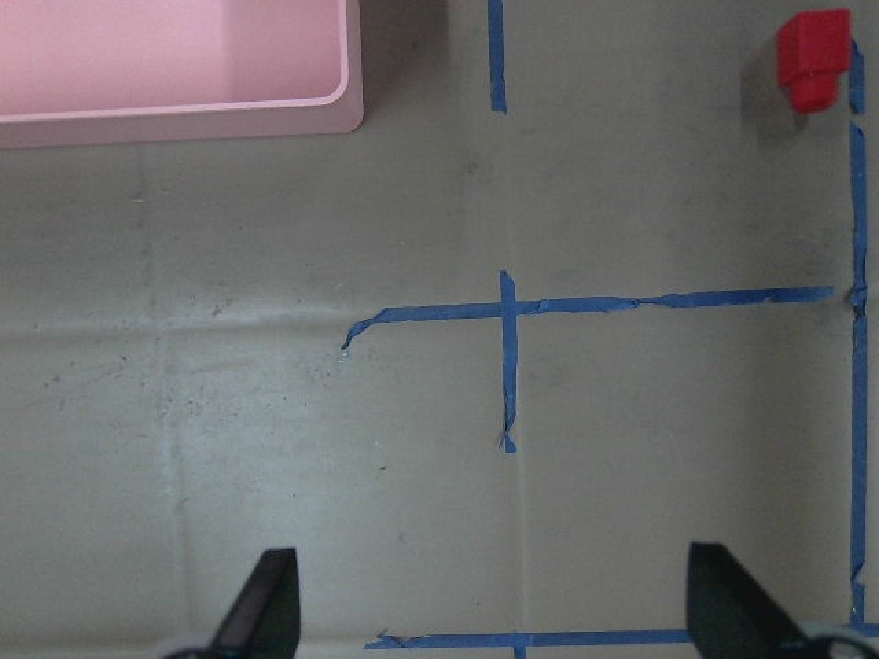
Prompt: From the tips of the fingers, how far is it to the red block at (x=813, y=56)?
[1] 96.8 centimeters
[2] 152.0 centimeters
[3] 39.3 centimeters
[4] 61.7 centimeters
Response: [3] 39.3 centimeters

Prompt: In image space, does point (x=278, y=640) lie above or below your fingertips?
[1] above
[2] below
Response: [2] below

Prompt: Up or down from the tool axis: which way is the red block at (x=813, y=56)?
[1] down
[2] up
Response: [2] up

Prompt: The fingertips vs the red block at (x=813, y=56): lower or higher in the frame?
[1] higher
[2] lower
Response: [2] lower

